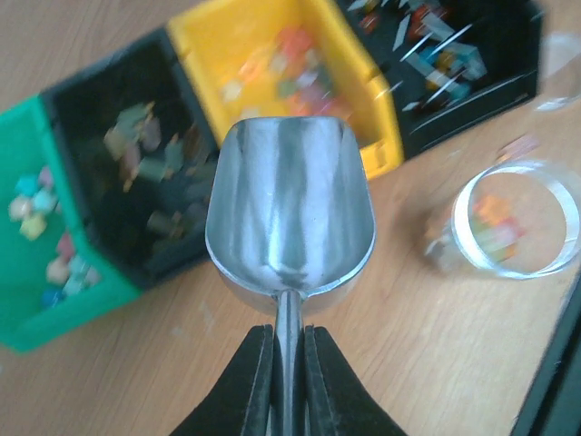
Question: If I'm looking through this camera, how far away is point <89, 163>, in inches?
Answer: 11.8

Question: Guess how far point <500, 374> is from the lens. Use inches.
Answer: 10.8

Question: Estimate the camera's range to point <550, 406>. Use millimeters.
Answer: 269

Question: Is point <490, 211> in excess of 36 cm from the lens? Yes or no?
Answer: no

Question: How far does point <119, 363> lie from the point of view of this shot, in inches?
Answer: 12.6

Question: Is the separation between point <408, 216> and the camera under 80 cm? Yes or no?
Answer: yes

